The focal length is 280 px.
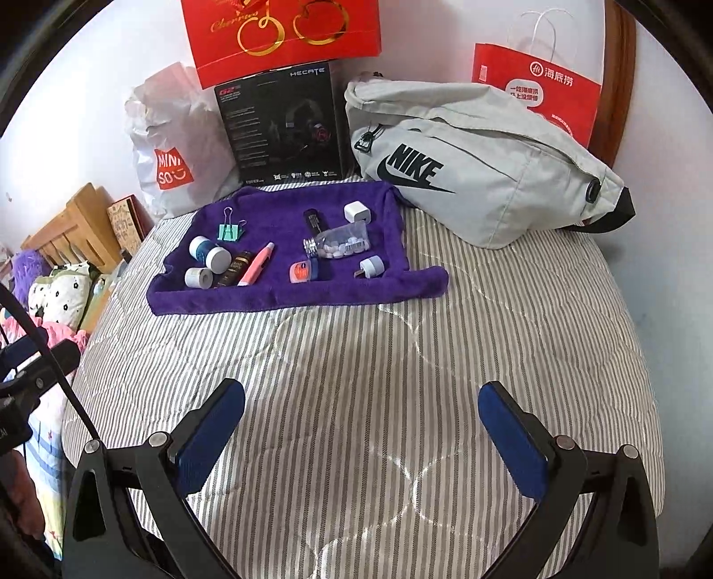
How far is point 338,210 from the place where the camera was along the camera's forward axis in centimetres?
40.8

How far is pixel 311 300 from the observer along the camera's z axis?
295mm

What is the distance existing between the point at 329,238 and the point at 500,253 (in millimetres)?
237

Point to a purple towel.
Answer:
(285, 298)

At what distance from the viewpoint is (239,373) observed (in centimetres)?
26.7

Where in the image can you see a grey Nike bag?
(481, 173)

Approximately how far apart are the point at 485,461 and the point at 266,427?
0.205 meters

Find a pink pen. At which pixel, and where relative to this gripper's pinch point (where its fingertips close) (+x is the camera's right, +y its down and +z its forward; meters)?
(257, 264), offset (-0.138, -0.087, 0.209)

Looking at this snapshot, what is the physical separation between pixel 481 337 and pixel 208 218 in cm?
45.9

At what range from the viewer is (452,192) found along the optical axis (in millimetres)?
316

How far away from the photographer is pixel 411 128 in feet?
1.107

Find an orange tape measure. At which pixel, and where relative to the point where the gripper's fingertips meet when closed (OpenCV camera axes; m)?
(303,271), offset (-0.070, -0.073, 0.184)

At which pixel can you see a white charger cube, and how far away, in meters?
(357, 212), 0.363 meters

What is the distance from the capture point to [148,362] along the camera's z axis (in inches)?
10.94

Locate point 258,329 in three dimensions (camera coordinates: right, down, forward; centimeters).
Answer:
(-12.0, 3.1, 29.8)

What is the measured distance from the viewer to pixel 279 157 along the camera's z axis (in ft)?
1.449

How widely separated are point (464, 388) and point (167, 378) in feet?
1.100

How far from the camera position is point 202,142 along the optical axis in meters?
0.366

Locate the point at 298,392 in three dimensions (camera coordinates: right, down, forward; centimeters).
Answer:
(-6.2, 8.7, 25.2)

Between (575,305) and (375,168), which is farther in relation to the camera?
(375,168)

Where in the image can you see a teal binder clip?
(231,231)

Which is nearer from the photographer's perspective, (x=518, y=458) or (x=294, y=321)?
(x=518, y=458)

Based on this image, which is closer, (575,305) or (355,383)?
(355,383)
